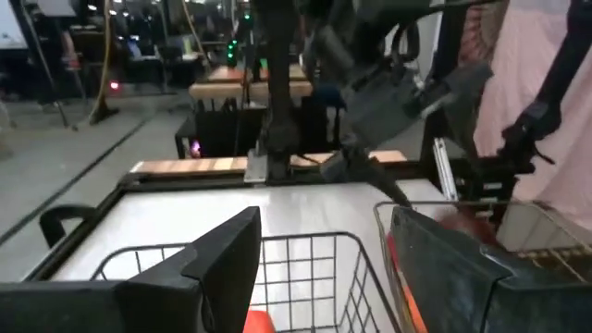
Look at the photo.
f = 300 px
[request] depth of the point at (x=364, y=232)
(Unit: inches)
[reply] 21.6 inches
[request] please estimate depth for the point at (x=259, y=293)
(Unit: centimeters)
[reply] 42.8 centimeters
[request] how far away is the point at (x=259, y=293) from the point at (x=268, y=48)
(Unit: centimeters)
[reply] 42.1 centimeters
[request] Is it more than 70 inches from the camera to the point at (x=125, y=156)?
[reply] yes
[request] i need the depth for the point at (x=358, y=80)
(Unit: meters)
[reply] 0.286 meters
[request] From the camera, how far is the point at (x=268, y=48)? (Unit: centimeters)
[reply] 55.3 centimeters
